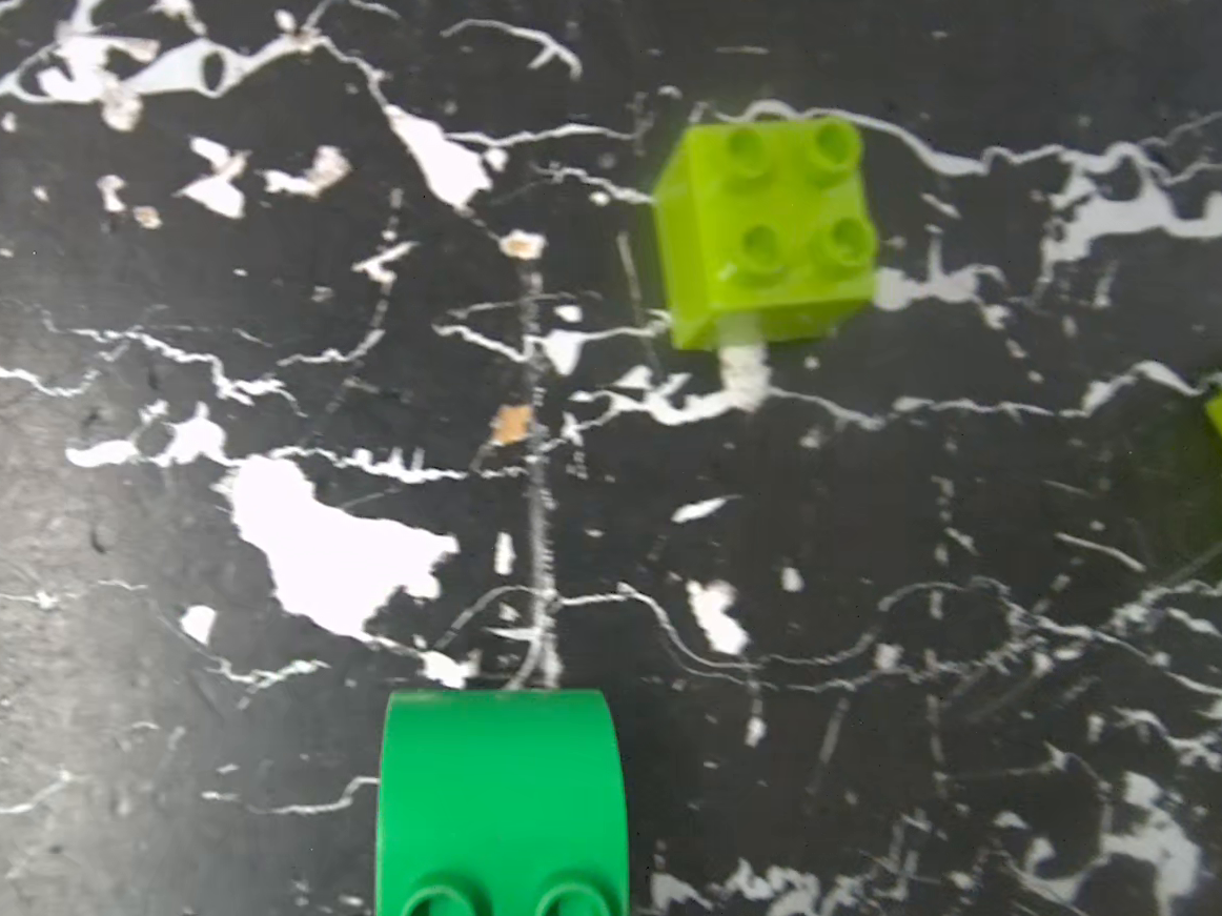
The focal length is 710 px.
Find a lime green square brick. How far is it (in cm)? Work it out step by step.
Pixel: (762, 220)
Opposite edges: (658, 241), (870, 219)
Apparent span = √((870 − 658)² + (241 − 219)²) = 213 px
Actual span ≈ 3.6 cm
Depth = focal length × actual span ÷ apparent span = 710 × 3.6 ÷ 213 = 12.0 cm
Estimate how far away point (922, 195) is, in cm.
14.7
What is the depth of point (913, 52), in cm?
14.9
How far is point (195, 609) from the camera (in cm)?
12.2
